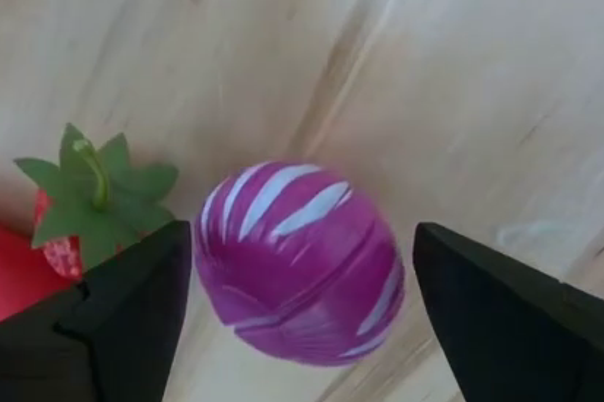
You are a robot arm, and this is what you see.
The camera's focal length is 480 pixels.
[INFO] estimated width of the round purple white-striped toy vegetable (cm): 5
